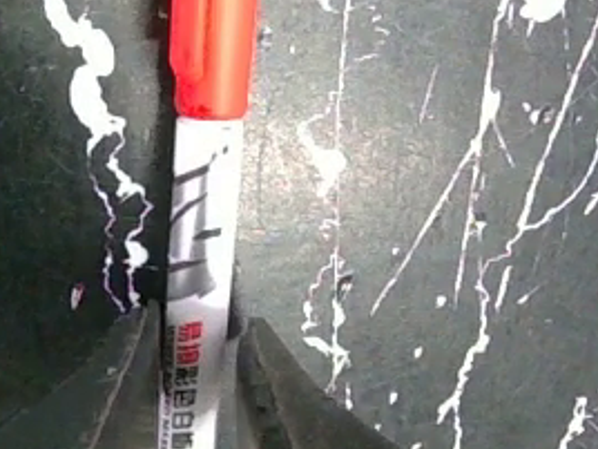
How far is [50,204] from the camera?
134 millimetres

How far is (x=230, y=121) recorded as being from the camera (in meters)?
0.13

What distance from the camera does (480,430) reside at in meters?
0.19

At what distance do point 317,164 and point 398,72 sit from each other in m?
0.02

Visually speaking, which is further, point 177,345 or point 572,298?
point 572,298

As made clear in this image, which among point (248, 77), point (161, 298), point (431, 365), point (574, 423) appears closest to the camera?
point (248, 77)

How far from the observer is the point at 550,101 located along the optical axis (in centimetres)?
16.0

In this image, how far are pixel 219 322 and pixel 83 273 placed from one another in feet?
0.08

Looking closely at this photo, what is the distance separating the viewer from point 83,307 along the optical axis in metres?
0.14

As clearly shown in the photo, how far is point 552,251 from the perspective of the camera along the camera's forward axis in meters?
0.17

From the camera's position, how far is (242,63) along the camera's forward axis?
0.12 m

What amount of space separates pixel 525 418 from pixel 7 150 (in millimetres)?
121

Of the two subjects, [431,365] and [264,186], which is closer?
[264,186]

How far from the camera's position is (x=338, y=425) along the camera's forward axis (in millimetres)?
96

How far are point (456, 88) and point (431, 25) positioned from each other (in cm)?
1.2

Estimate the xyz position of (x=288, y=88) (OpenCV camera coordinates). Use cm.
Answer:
(-0.2, -2.2, 14.1)

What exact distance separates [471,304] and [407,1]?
0.06 m

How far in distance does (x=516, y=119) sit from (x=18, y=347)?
94mm

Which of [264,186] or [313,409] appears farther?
[264,186]

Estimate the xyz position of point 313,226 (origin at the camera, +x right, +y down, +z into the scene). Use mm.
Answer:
(2, 0, 153)

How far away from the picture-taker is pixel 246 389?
13.3 cm

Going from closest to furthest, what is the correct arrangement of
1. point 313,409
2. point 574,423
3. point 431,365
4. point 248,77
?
point 313,409 < point 248,77 < point 431,365 < point 574,423

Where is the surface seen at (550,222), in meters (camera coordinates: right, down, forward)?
(0.047, 0.000, 0.171)
